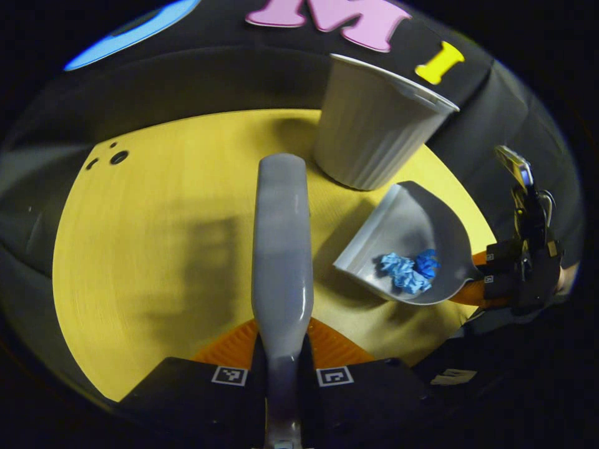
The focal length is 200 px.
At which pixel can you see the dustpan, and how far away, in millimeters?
(416, 227), 267 millimeters

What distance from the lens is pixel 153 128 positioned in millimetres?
330

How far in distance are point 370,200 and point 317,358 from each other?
0.28 m

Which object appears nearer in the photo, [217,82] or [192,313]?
[192,313]

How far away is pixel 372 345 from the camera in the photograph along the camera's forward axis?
19.2cm

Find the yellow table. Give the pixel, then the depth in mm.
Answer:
[160,249], 204 mm

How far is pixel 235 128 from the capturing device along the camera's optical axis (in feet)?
1.19

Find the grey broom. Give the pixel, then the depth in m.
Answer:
(282, 249), 0.108 m

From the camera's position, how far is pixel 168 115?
32.4 centimetres

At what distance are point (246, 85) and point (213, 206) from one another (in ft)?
1.14

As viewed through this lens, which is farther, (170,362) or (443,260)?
(443,260)

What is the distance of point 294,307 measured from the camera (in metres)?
0.10

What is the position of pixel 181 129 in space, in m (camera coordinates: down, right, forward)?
(-0.243, -0.254, 0.338)

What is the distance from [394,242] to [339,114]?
8.22 inches

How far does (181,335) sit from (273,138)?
0.39m

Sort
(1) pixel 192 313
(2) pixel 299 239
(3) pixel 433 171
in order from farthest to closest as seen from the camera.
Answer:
(3) pixel 433 171 → (1) pixel 192 313 → (2) pixel 299 239

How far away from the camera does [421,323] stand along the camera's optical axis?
0.710 feet

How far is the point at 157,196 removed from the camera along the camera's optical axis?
24.2 cm

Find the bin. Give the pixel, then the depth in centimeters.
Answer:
(372, 131), 21.0 centimeters

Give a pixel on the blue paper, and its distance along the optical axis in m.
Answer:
[408,269], 0.224 m

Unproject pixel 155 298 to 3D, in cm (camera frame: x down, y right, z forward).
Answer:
(9.8, -16.6, 17.2)

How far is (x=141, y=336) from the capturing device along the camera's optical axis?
141 millimetres
